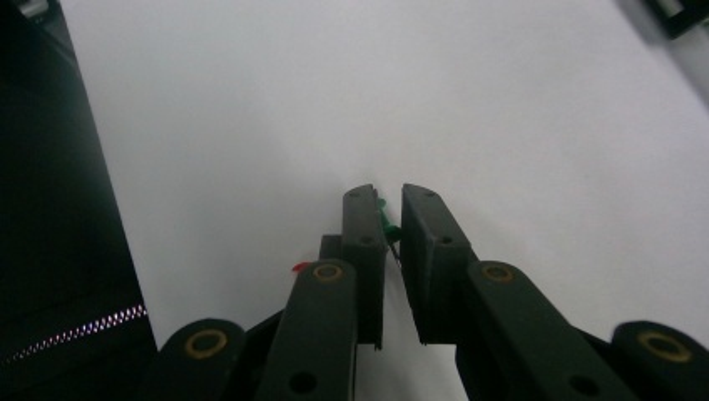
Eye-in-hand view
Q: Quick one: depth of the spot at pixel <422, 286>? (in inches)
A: 3.1 inches.
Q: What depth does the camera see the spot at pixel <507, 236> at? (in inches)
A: 4.7 inches.
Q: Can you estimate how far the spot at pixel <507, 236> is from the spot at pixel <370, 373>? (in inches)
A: 2.5 inches.
